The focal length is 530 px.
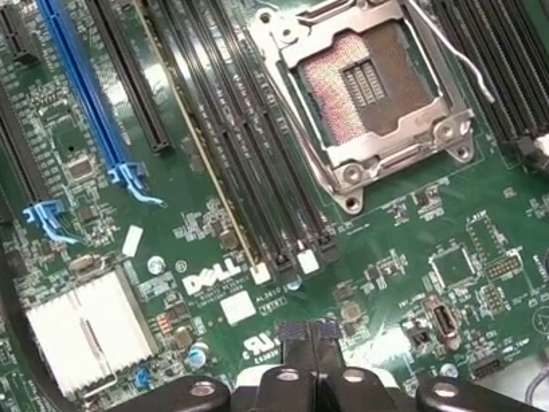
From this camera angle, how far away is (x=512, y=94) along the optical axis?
23.6cm

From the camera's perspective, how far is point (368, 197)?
0.24 metres

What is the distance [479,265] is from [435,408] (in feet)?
0.52

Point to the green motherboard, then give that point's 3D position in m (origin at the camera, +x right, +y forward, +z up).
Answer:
[411, 238], at (0.063, 0.243, -0.015)

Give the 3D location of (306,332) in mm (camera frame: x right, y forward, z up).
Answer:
(9, 148, -35)

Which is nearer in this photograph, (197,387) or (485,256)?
(197,387)

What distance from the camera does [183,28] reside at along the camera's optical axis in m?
0.24

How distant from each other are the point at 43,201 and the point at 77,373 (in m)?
0.08

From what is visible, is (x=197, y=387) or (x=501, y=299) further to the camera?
(x=501, y=299)

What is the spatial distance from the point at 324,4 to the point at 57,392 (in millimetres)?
214

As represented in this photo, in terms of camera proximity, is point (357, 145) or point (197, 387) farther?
point (357, 145)

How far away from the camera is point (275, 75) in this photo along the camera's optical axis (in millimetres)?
241

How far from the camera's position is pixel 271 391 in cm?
10.3

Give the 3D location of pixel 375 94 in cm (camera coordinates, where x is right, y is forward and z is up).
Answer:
(4.6, 23.9, 5.1)

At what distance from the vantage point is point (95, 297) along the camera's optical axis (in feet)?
0.77

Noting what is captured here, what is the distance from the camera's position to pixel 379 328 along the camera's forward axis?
244mm

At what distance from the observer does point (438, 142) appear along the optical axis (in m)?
0.24

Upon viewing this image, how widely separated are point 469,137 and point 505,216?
40mm
